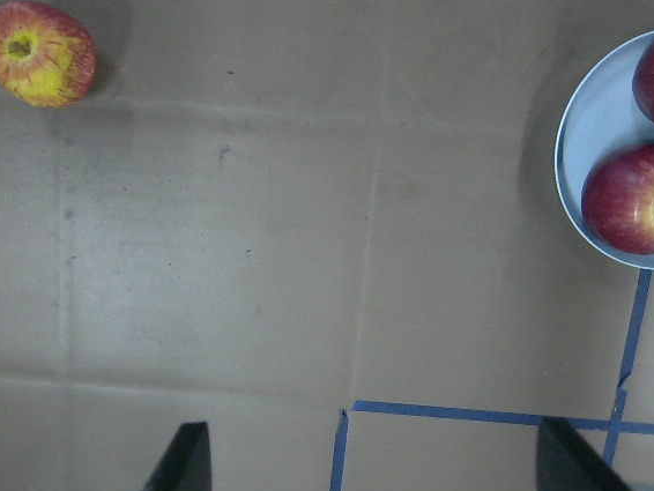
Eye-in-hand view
distance camera the spot at (285, 196)
A rough figure will do.
Its depth is about 0.43 meters.
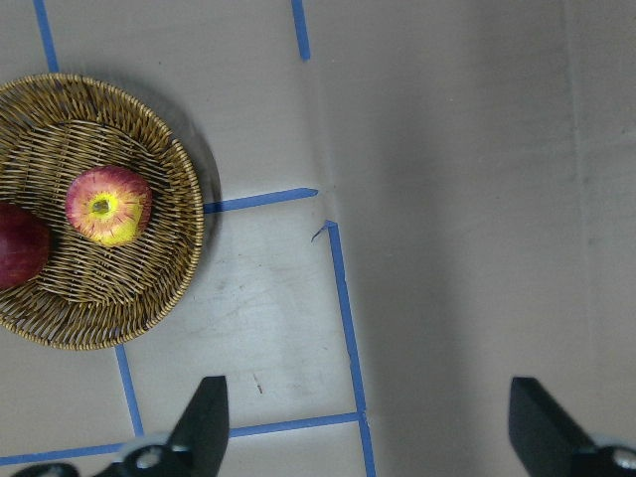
distance camera the spot at (501, 84)
A rough figure will do.
Its depth is about 0.42 meters.
